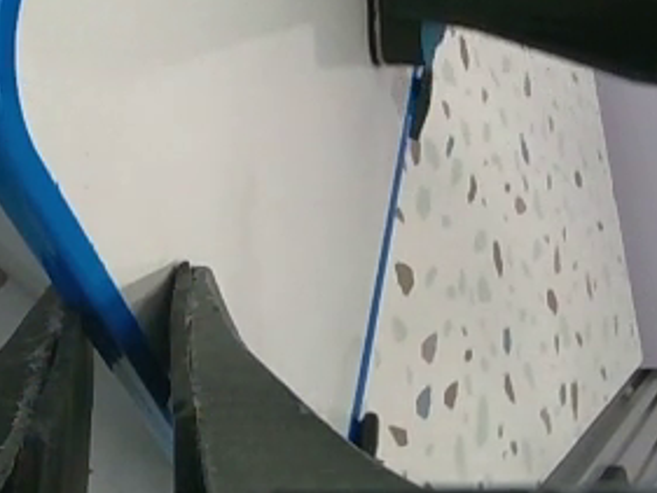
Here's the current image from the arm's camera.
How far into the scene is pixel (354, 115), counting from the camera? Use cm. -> approx. 26.3 centimeters
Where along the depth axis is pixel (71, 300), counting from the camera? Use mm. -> approx. 116 millimeters
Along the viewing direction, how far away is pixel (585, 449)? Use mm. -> approx. 641 millimeters
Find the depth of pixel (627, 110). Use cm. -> approx. 83.2 centimeters
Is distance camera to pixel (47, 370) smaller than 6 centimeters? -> nope
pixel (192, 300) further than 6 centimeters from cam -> yep
